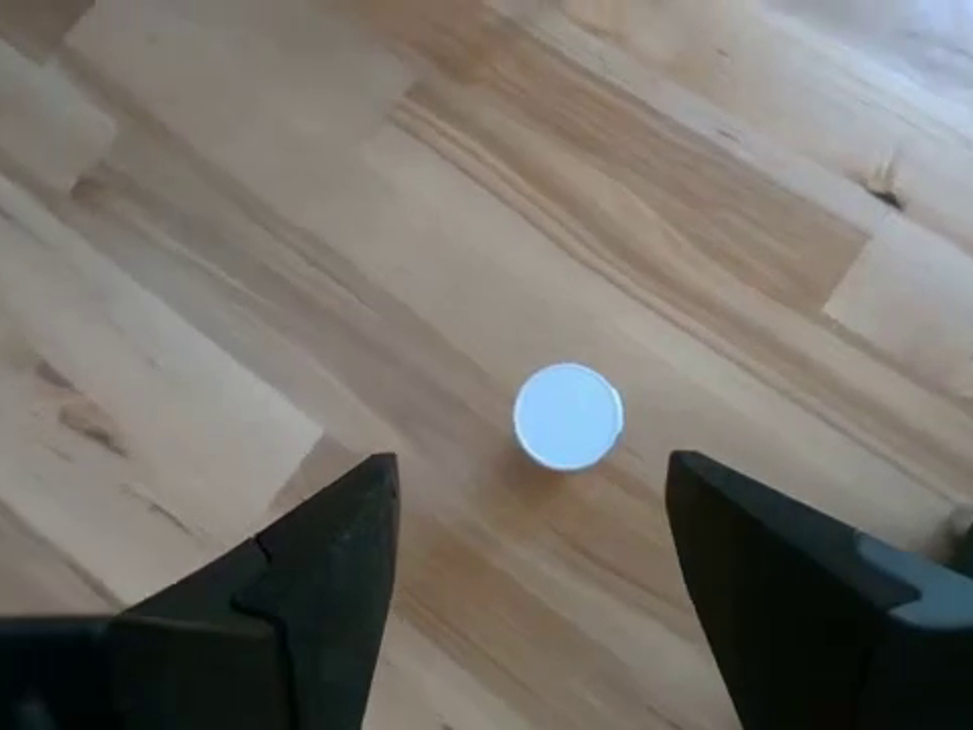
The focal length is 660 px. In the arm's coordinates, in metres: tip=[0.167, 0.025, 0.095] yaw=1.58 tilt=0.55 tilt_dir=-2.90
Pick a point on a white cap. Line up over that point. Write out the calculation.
White cap: at (570, 398)
Going straight down, the gripper lands at: (555, 475)
Offset right in the picture ≈ 0.004 m
Offset up in the picture ≈ 0.019 m
Picture right, in the arm's axes = (cos(yaw), sin(yaw)) = (cos(1.58), sin(1.58)) = (-0.009, 1.000)
Picture up, in the arm's axes = (-sin(yaw), cos(yaw)) = (-1.000, -0.009)
Move = offset right × picture right + offset up × picture up = 0.004 × (-0.009, 1.000) + 0.019 × (-1.000, -0.009) = (-0.019, 0.004) m
New position = tip + move = (0.167, 0.025) + (-0.019, 0.004) = (0.148, 0.029) m
Distance to move = √((-0.019)² + 0.004²) = 0.019 m
Lined up before moving (within 0.02 m)? 0.019 < 0.02, so yes
